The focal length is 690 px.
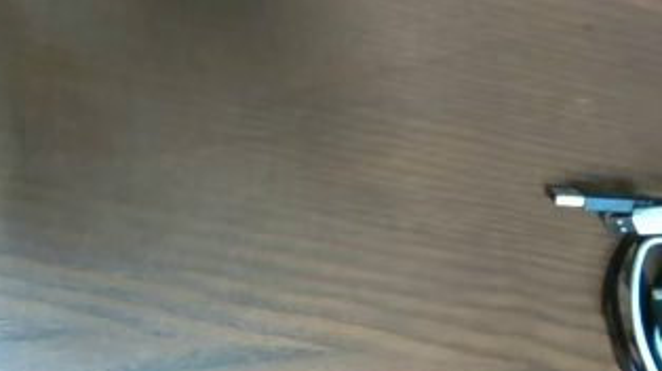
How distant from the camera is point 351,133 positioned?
298 mm

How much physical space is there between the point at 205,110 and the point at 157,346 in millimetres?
96

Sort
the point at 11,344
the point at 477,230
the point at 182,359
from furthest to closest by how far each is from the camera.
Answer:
the point at 477,230 → the point at 182,359 → the point at 11,344

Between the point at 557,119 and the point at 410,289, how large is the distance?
0.360ft

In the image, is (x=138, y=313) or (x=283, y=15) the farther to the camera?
(x=283, y=15)

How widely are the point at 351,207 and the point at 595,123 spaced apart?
13.2cm

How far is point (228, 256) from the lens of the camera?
0.899 ft

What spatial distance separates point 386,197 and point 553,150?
88 millimetres

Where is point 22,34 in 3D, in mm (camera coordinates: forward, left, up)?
(250, 118, 58)

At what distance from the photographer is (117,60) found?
263 mm

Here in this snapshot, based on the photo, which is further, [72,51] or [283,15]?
[283,15]

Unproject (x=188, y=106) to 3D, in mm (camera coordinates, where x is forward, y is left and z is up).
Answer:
(272, 58, 32)

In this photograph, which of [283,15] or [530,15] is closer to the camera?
[283,15]

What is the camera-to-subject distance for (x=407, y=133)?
309 mm

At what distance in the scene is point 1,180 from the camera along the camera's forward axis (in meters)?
0.243

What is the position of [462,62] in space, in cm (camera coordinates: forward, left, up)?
(32.2, -5.8, 5.5)

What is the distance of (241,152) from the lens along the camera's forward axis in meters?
0.279

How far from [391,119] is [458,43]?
0.162ft

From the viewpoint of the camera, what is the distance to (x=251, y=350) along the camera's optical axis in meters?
0.274

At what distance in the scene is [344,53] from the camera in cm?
30.0

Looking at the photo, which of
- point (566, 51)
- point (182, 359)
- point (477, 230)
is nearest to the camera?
point (182, 359)

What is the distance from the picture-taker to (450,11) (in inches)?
12.64

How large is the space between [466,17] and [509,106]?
0.147ft
